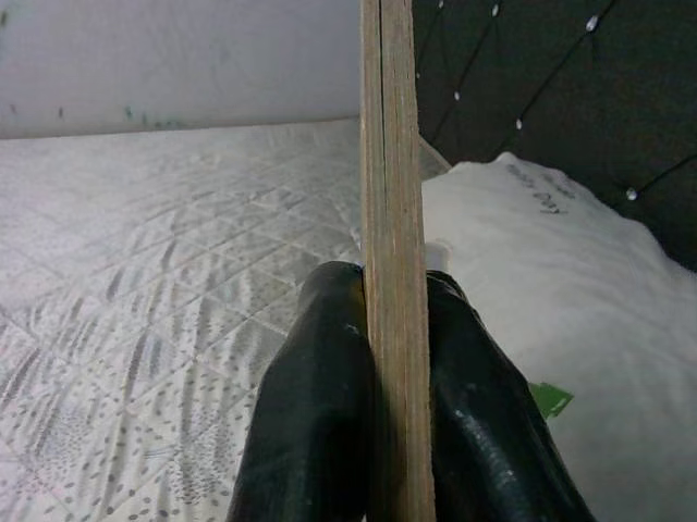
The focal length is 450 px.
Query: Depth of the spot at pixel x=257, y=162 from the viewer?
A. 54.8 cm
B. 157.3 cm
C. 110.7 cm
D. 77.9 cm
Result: C. 110.7 cm
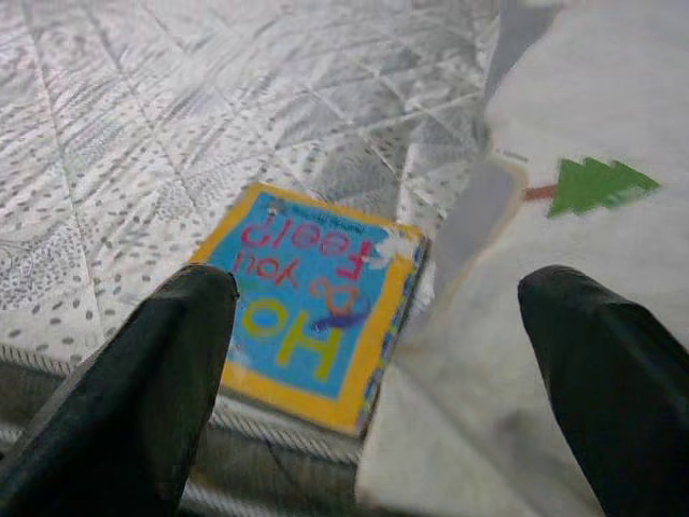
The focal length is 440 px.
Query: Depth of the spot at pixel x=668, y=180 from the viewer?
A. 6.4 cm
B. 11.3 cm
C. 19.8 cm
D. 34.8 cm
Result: C. 19.8 cm
